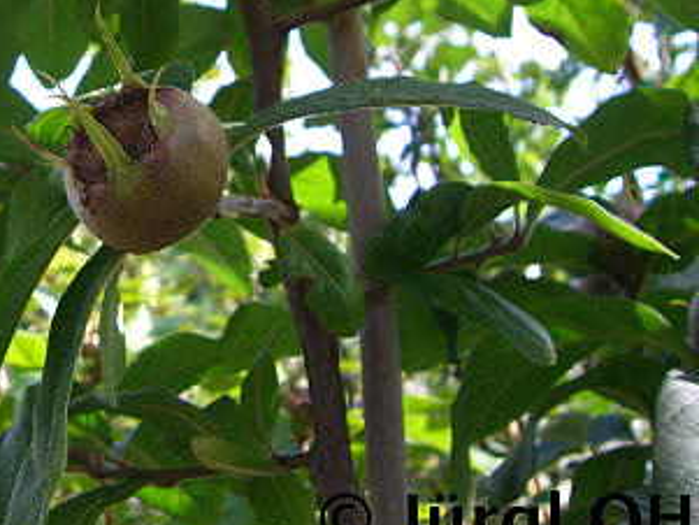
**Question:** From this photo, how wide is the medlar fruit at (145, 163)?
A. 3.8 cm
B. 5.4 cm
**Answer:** A

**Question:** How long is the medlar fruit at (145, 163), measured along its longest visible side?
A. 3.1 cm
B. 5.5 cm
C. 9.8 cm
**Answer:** B

